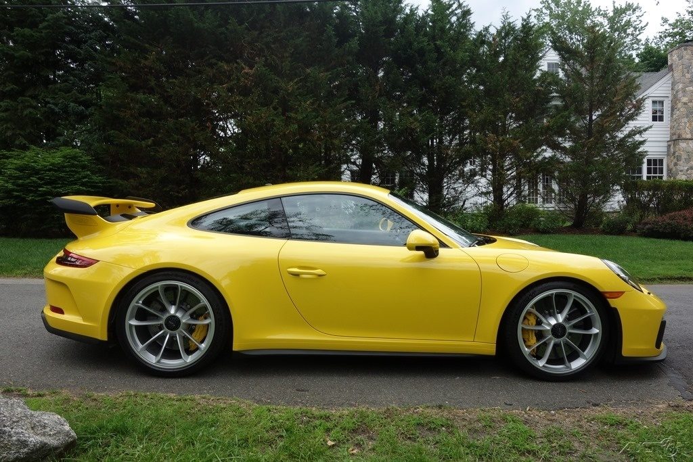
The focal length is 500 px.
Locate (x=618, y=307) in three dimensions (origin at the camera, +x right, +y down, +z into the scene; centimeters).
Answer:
(178, 50, 329)

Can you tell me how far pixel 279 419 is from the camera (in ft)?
8.50

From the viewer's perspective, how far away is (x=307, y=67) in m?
12.7

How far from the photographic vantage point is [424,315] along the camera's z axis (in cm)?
328

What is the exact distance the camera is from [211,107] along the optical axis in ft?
39.9

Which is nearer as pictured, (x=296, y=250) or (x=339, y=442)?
(x=339, y=442)

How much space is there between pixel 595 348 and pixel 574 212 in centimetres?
1271

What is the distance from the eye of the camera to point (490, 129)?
1337 centimetres

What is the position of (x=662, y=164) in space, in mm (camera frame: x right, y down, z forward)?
(17978, -3815, 28656)

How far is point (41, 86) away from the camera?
16.7 m

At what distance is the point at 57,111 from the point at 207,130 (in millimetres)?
6955

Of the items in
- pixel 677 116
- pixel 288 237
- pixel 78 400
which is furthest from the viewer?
pixel 677 116

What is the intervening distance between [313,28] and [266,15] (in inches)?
47.8

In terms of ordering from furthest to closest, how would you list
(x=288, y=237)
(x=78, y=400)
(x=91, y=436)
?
1. (x=288, y=237)
2. (x=78, y=400)
3. (x=91, y=436)

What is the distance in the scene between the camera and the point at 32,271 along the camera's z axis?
760cm

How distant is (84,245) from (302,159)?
7.85m

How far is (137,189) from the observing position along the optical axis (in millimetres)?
12141

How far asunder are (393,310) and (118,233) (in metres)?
2.00

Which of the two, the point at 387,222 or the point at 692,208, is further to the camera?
the point at 692,208

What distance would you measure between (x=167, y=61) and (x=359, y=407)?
12228 millimetres

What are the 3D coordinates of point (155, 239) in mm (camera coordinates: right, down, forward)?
(-1292, 60, 3414)

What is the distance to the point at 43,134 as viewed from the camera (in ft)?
52.7

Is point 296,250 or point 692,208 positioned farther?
point 692,208
